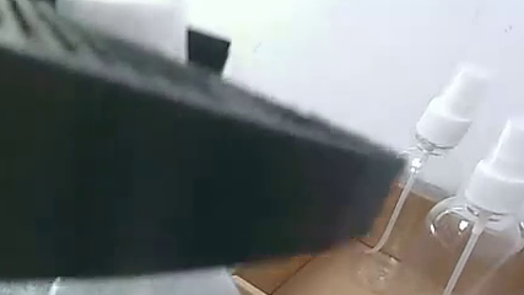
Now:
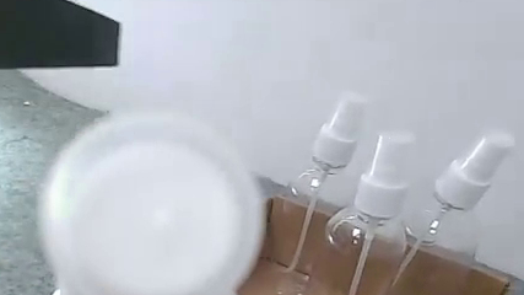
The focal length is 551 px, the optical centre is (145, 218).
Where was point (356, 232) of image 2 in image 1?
[463, 225]
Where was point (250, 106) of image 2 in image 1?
[342, 65]
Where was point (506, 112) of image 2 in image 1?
out of view
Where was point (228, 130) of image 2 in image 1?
[314, 91]
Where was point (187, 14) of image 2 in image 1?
out of view
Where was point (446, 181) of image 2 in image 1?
out of view
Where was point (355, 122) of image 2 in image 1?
[473, 99]
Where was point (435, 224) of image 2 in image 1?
out of view
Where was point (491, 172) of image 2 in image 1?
out of view
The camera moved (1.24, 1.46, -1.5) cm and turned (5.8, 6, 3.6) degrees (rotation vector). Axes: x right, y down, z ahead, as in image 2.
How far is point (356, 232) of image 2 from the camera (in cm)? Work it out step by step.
Match in image 1: (463, 225)
Lens distortion: small
With the camera's turn undone = (463, 225) rotated by (-5.8, -6, -3.6) degrees = (393, 262)
Shift in x = 393 − 356 = 37 px
Pixels from centre = 393 − 145 = 248 px
Depth = (focal length × move right − pixels from centre × move ahead) ÷ shift = (551 × 1.24 − 248 × (-1.5)) ÷ 37 = (683.24 − (-372)) ÷ 37 = 1055.24 ÷ 37 = 28.5 cm
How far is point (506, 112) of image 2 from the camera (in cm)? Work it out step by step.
Match in image 1: out of view, so can't triangulate
Depth by eye ≈ 39.3 cm
